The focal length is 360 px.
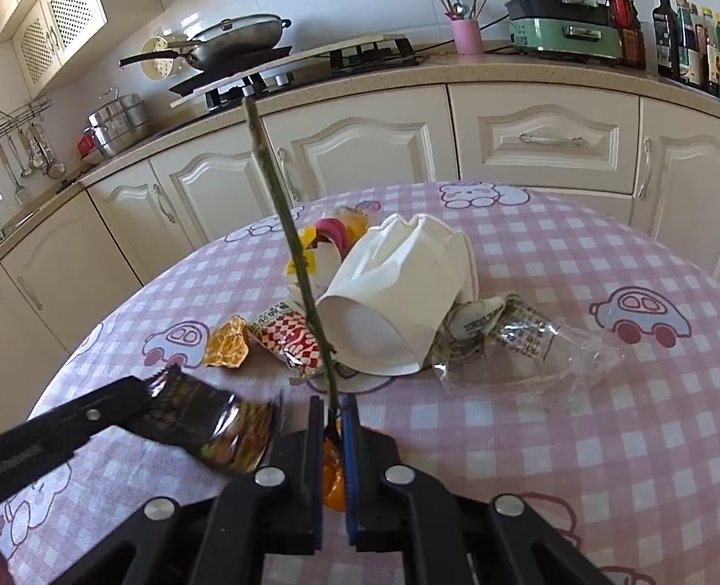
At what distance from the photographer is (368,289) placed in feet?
0.472

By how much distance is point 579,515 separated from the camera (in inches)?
3.83

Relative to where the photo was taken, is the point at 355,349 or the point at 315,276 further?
the point at 315,276

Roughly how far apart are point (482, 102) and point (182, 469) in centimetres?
71.5

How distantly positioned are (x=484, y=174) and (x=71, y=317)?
4.396 feet

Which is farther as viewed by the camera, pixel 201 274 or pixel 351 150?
pixel 351 150

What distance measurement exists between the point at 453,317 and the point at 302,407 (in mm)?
84

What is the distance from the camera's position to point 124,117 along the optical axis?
3.735 feet

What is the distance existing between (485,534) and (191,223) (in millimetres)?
1108

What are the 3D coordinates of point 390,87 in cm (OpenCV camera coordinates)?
(6.7, -40.4, 61.7)

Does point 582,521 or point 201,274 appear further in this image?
point 201,274

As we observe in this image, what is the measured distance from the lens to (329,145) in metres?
0.735

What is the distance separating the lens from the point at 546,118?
1.851 ft

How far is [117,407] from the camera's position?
0.429 feet

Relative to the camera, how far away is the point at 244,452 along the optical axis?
5.63 inches

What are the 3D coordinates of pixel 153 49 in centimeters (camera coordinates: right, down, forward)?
(-85.5, -109.1, 108.0)

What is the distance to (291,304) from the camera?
225mm

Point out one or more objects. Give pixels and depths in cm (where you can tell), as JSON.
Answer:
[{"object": "tipped white paper cup", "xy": [394, 300], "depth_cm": 14.0}, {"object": "clear plastic wrapper", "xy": [525, 335]}, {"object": "small orange fruit", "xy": [333, 478], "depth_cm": 11.7}]
